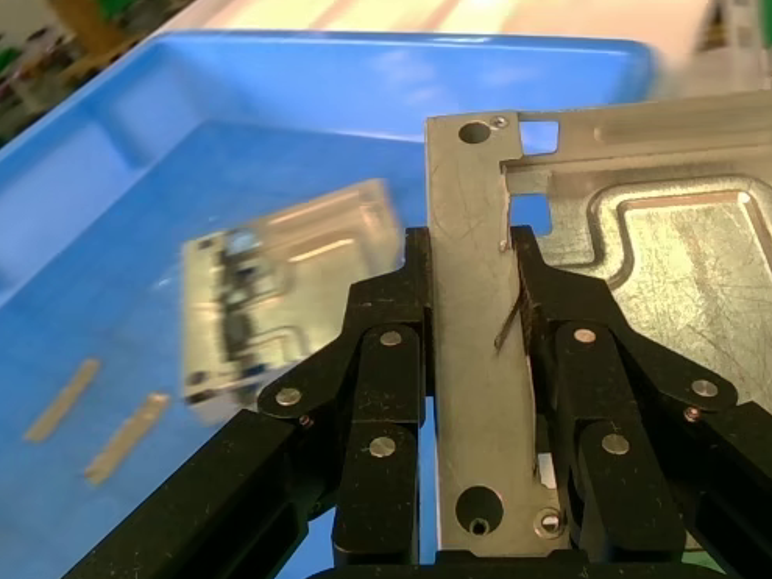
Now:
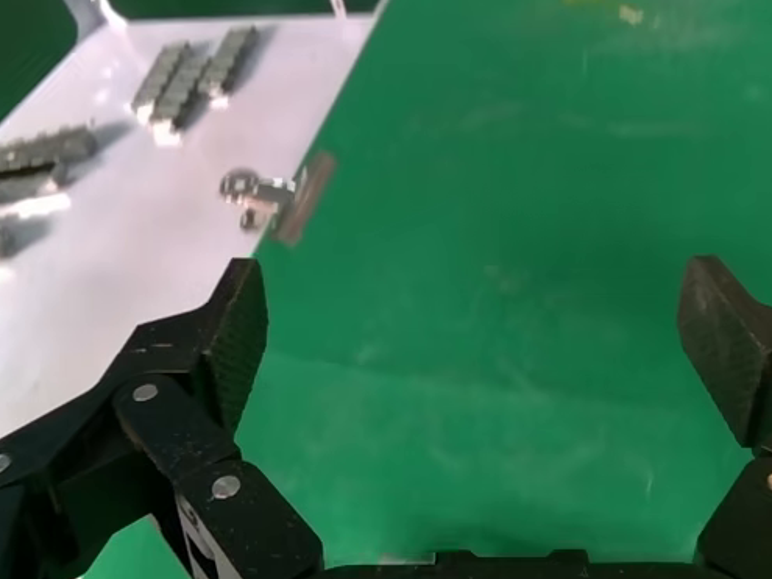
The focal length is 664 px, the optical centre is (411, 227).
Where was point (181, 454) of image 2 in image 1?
on the gripper
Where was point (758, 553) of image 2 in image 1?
on the gripper
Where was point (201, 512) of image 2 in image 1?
on the gripper
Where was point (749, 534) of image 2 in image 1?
on the gripper
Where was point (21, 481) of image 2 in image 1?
on the gripper
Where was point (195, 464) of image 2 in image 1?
on the gripper
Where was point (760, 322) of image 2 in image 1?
on the gripper
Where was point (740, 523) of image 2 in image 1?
on the gripper
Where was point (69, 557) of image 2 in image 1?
on the gripper
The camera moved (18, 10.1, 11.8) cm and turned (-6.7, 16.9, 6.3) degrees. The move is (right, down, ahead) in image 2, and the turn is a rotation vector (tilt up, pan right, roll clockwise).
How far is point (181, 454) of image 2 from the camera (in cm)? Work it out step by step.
Match in image 1: it moves with the camera, so can't triangulate
Depth ≈ 9.4 cm
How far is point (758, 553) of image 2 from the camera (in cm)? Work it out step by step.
Match in image 1: it moves with the camera, so can't triangulate
Depth ≈ 7.7 cm
